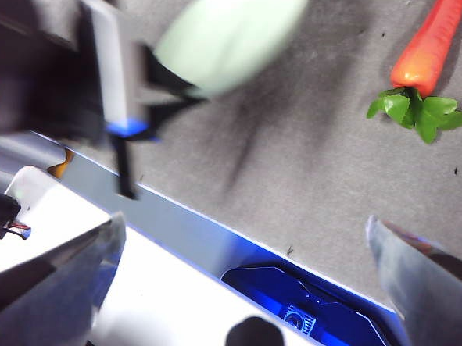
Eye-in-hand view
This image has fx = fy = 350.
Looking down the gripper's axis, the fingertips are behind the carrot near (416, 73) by 19.9 centimetres.
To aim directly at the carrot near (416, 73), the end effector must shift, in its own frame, up.
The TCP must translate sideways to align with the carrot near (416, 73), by 14.6 centimetres right.
